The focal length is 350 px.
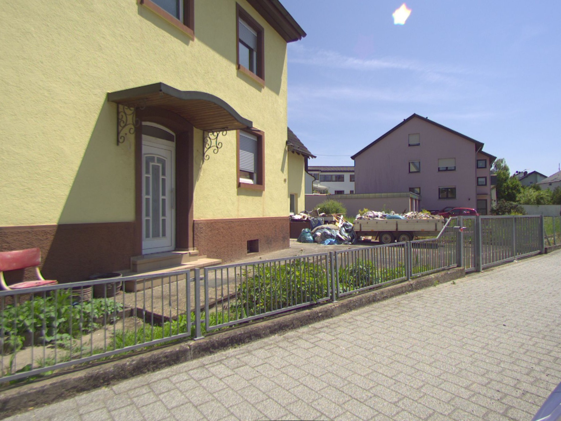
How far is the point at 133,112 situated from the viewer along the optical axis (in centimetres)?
584

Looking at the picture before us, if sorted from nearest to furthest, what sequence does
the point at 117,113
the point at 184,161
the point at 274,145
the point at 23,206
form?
the point at 23,206
the point at 117,113
the point at 184,161
the point at 274,145

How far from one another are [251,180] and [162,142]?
314cm

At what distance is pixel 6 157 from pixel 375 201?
27.9 metres

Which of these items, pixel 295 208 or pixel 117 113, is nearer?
pixel 117 113

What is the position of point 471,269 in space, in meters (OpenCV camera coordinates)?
(4.40, 1.32, 7.84)

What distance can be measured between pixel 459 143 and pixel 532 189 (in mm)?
25867

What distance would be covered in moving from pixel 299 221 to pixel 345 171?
2147 inches

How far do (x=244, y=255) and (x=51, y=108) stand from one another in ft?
16.7

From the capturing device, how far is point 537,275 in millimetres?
7223

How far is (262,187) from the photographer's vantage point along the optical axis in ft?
31.0

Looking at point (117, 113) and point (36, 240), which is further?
point (117, 113)

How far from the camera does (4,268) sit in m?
4.07

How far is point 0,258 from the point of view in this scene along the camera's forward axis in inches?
159

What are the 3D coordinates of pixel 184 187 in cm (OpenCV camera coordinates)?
(-190, -44, 699)

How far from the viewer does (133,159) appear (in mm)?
5823

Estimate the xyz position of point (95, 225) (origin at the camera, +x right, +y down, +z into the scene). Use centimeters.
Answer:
(-269, 21, 519)

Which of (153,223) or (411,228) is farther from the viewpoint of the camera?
(411,228)

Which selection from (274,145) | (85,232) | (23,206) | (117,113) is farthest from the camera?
(274,145)

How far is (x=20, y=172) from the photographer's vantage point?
14.4 ft

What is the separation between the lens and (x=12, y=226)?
4.22 meters

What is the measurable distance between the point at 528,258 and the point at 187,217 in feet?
31.5

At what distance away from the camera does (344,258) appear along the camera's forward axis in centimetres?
932
